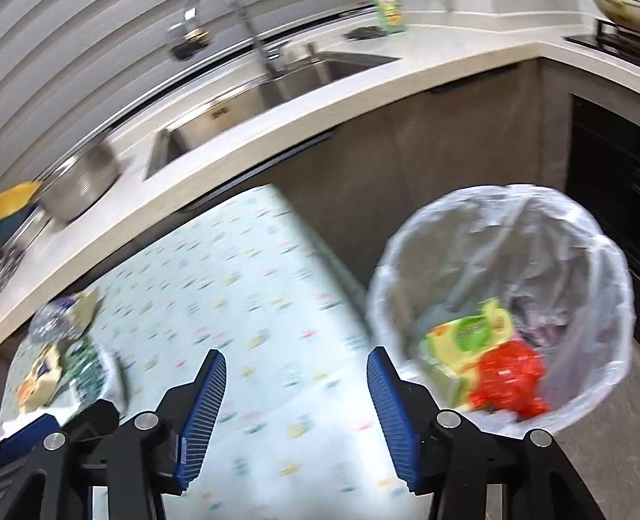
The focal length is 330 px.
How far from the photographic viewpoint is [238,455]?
0.710 ft

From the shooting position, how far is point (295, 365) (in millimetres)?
260

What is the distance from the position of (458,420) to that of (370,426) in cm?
15.1

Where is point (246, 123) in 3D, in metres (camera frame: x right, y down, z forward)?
(-0.128, -0.248, 0.548)

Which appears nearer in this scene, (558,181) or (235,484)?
(235,484)

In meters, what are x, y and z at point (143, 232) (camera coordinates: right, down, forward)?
(-0.292, -0.049, 0.492)

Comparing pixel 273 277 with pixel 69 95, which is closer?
pixel 273 277

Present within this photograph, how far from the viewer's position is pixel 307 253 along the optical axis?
0.353 metres

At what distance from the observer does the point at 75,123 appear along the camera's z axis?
780mm

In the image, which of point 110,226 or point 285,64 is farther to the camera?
point 285,64

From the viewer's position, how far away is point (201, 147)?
54.7cm

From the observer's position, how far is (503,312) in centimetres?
35.8

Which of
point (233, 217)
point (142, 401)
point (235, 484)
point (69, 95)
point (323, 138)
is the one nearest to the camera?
point (235, 484)

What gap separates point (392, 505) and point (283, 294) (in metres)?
0.218

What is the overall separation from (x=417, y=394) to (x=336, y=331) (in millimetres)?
184

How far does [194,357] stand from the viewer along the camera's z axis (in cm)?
30.1

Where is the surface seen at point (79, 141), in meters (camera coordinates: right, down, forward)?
(-0.781, -0.406, 0.817)

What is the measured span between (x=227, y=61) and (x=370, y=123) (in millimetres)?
652

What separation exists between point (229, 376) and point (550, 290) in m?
0.380

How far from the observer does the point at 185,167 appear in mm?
506

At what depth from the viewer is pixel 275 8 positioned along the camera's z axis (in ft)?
2.737

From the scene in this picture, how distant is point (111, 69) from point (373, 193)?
88.1cm

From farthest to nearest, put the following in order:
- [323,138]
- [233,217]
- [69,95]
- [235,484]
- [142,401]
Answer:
[69,95] > [323,138] > [233,217] > [142,401] > [235,484]
